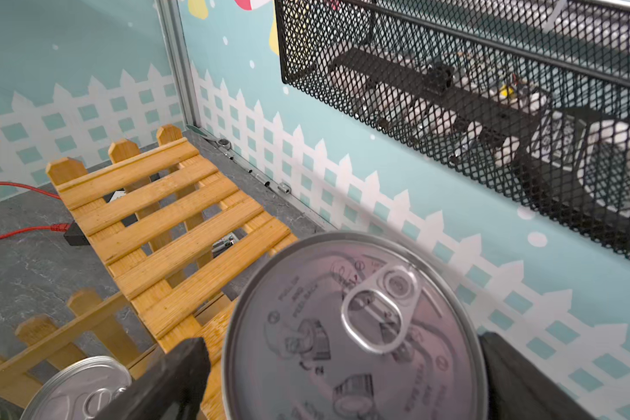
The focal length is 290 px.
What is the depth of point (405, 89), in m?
0.26
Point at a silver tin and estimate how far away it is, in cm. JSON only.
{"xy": [355, 379], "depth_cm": 8.0}
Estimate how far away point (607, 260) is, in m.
0.34
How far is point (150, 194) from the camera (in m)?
0.23
